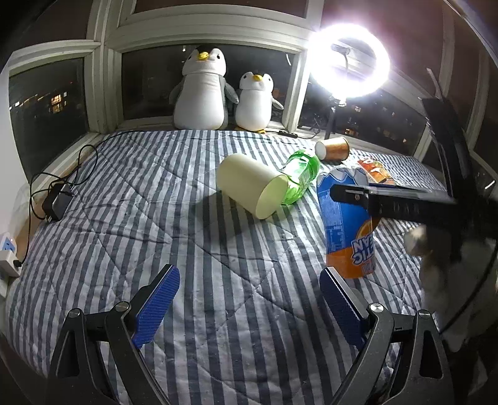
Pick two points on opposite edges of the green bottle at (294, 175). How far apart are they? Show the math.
Actual size ~ 5.7 cm
Endpoints: (283, 167), (308, 186)
Size in the image = sqrt((308 - 283)**2 + (186 - 167)**2) = 31 px
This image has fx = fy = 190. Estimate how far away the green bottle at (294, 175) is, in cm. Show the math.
Depth = focal length * actual size / size in the image = 190 * 5.7 / 31 = 34.9 cm
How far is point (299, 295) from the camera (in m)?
0.21
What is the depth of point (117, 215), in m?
0.26
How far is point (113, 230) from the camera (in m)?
0.23
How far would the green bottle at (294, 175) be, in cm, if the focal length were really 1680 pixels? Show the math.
Depth = focal length * actual size / size in the image = 1680 * 5.7 / 31 = 308.9 cm
